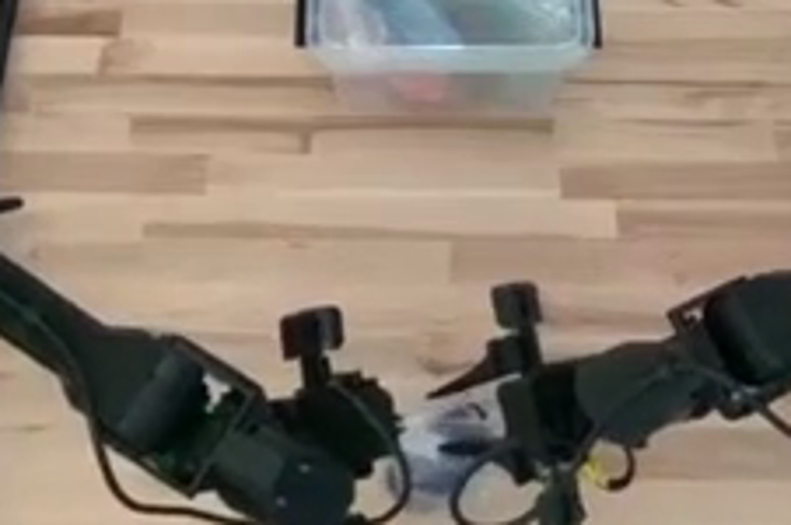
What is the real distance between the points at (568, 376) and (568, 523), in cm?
10.7
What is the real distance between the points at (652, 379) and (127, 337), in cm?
32.8
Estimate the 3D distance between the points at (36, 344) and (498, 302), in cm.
32.4
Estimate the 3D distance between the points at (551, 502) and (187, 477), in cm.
25.9
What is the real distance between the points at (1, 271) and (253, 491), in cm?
20.2
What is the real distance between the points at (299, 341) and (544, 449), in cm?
20.2
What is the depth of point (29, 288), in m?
0.672
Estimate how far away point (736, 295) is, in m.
0.753
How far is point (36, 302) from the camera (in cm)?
67.3
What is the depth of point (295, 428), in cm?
77.4
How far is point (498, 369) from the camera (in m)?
0.818
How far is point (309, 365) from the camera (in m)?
0.830
